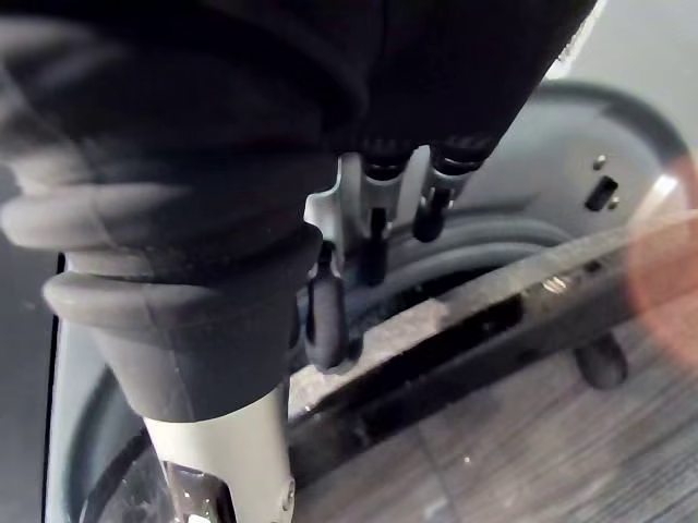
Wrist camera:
Looking through the camera, the spot at pixel (531, 424) is about 13.2 cm away.
Measured from the camera, the spot at pixel (429, 59) is 6.4 cm away.
The segment joining the spot at pixel (687, 466) and the spot at pixel (429, 59) has a length of 18.3 cm.
From where the picture was taken, the spot at pixel (496, 109) is about 7.8 cm away.
